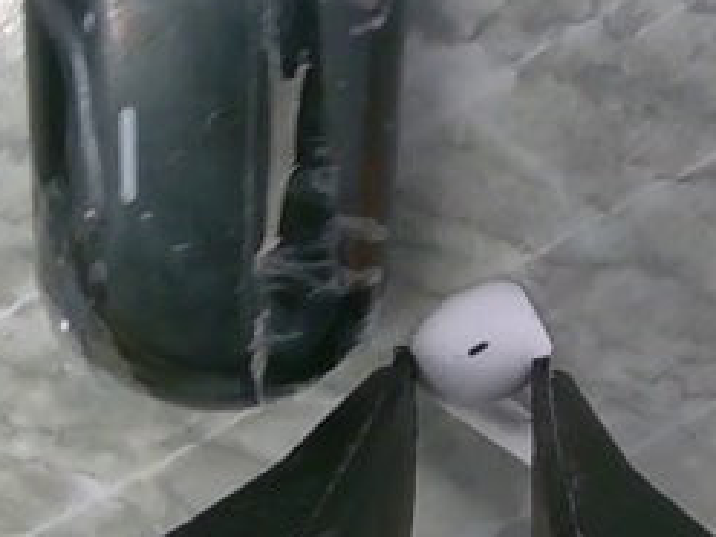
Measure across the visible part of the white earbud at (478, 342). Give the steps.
True size: about 1.5 cm
Opposite edges: (454, 295), (505, 396)
Size in the image = sqrt((505 - 454)^2 + (396 - 295)^2) = 113 px
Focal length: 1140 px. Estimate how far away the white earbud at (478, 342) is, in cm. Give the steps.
Depth = focal length * true size / size in the image = 1140 * 1.5 / 113 = 15.1 cm
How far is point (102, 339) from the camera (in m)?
0.124
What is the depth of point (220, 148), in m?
0.115
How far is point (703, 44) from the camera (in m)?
0.143
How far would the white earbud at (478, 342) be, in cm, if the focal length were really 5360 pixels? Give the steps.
Depth = focal length * true size / size in the image = 5360 * 1.5 / 113 = 71.2 cm
